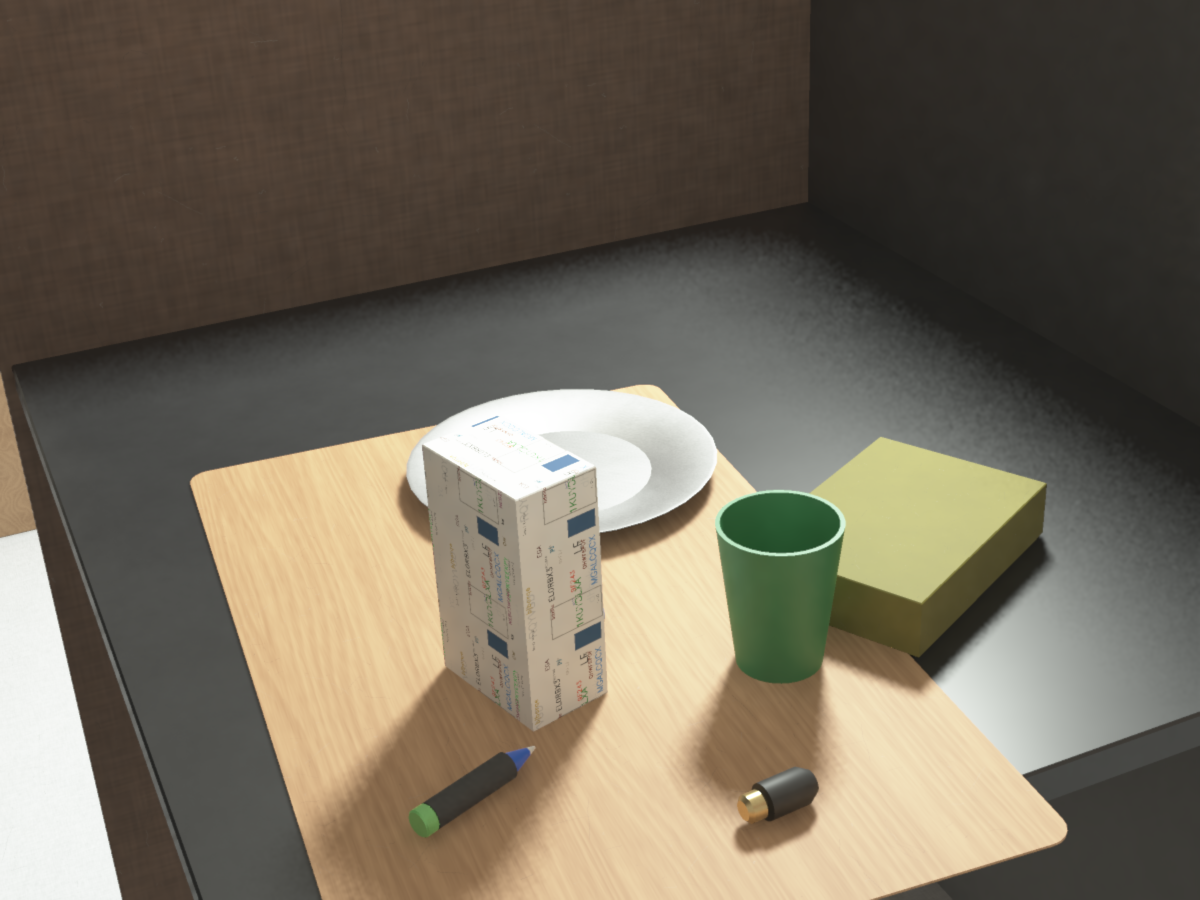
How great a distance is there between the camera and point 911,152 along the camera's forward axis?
1708 mm

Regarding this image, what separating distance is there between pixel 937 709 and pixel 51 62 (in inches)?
38.38

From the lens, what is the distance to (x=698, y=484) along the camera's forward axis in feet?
4.337

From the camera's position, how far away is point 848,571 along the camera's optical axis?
1153mm

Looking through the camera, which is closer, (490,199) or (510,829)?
(510,829)

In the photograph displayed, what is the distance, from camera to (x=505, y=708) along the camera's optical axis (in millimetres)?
1101

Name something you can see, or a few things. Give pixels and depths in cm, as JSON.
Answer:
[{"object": "plug", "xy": [778, 795], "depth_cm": 98.6}, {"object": "cup", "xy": [779, 584], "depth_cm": 106.9}]

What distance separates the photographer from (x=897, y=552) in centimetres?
117.2

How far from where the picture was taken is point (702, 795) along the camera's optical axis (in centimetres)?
102.1

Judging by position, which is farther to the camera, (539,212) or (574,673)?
(539,212)

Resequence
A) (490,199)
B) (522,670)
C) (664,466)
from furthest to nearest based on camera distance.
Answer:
(490,199) > (664,466) > (522,670)

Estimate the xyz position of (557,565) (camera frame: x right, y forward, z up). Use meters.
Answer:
(-0.026, 1.044, -0.071)

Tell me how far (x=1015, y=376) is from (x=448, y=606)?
2.066 feet

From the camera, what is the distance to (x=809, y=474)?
136.6 centimetres

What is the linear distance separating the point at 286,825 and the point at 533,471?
10.10 inches

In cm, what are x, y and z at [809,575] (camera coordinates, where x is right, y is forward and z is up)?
(13.1, 106.9, -7.8)

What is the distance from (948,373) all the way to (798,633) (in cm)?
49.8

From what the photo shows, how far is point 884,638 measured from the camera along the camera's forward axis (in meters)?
1.146
